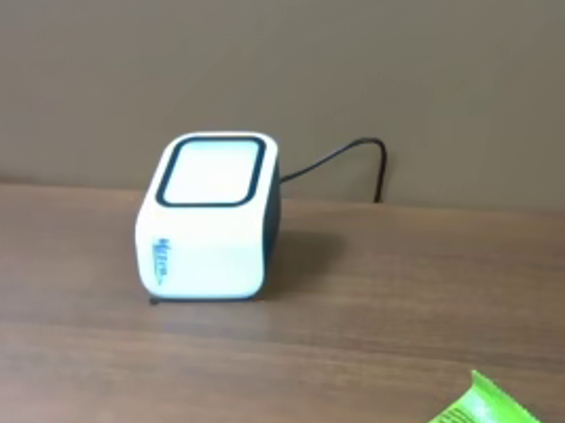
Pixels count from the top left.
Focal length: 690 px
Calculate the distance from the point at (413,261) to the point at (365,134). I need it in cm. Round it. 14 cm
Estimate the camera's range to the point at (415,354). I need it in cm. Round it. 43 cm
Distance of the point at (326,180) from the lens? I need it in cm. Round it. 66 cm
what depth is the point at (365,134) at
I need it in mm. 625 mm
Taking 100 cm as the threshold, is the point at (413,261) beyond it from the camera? no
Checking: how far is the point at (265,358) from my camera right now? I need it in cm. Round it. 44 cm
